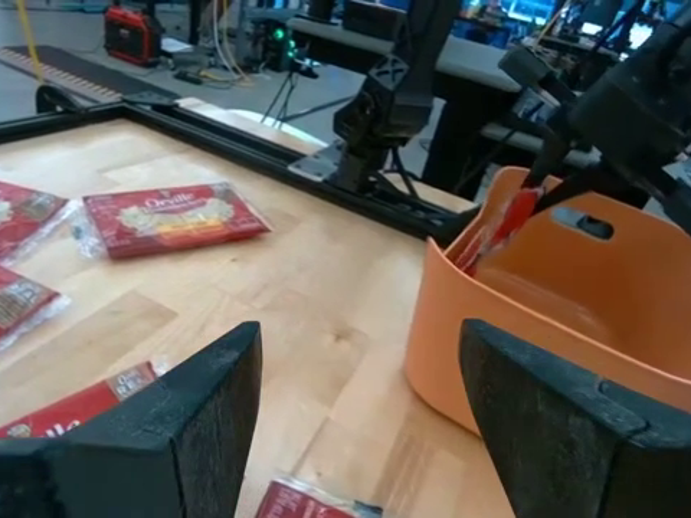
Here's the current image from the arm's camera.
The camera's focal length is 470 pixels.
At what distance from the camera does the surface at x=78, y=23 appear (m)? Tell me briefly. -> 4.667 metres from the camera.
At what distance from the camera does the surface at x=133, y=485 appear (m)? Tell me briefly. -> 0.048 metres from the camera.
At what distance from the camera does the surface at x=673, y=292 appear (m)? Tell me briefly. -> 0.432 metres from the camera.
